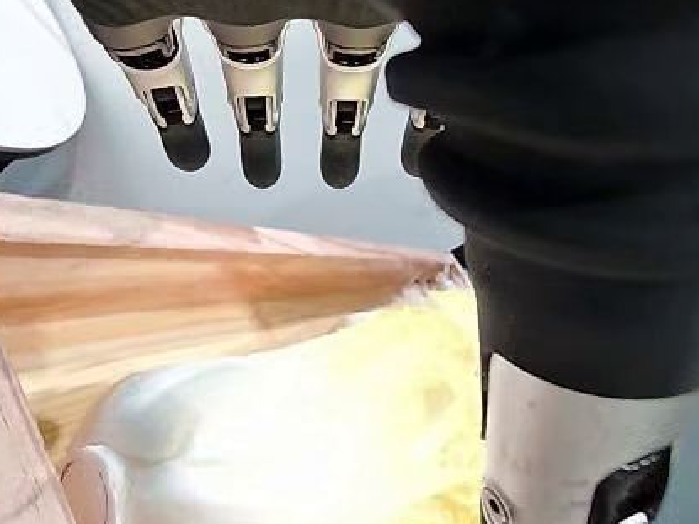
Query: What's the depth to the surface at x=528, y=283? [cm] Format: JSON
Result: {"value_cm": 6.9}
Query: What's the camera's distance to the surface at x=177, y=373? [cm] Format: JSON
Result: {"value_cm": 14.7}
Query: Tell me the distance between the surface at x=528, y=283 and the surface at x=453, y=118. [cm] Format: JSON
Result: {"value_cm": 2.4}
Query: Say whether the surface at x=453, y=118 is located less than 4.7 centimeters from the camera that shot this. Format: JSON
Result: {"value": false}
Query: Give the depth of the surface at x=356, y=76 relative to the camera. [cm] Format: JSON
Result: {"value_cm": 15.1}
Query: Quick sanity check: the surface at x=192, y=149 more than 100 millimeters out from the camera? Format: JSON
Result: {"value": true}
